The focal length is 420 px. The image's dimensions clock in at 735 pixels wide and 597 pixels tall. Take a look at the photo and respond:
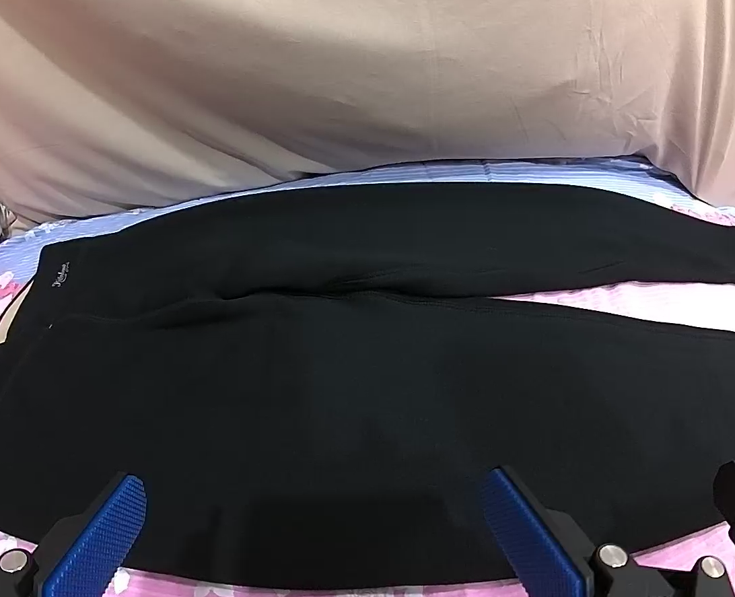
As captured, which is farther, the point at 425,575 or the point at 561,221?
the point at 561,221

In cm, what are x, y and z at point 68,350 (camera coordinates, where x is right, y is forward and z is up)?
(-21.5, 23.9, -3.1)

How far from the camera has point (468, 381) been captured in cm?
21.8

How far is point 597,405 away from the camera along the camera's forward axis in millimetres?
204

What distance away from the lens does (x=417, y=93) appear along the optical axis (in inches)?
14.23

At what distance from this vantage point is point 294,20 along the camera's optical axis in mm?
288

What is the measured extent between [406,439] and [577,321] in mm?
146

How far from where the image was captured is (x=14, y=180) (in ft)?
1.326

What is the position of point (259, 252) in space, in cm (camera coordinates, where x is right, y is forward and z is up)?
(-8.0, 30.0, 3.5)

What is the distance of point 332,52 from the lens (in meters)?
0.319

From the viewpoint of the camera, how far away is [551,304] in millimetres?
264

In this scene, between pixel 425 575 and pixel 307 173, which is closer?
pixel 425 575

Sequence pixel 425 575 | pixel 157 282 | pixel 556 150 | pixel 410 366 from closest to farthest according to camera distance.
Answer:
1. pixel 425 575
2. pixel 410 366
3. pixel 157 282
4. pixel 556 150

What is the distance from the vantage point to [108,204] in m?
0.466

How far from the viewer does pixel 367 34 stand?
1.000 feet

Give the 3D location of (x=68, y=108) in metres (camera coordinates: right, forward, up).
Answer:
(-0.321, 0.339, 0.232)

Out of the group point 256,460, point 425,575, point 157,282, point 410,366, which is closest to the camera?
point 425,575

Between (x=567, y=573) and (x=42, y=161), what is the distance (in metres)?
0.610

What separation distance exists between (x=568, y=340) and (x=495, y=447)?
0.309ft

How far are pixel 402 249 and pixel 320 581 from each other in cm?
22.9

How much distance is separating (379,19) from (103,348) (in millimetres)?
339

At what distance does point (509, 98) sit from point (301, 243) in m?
0.262

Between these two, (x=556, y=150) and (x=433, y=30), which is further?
(x=556, y=150)
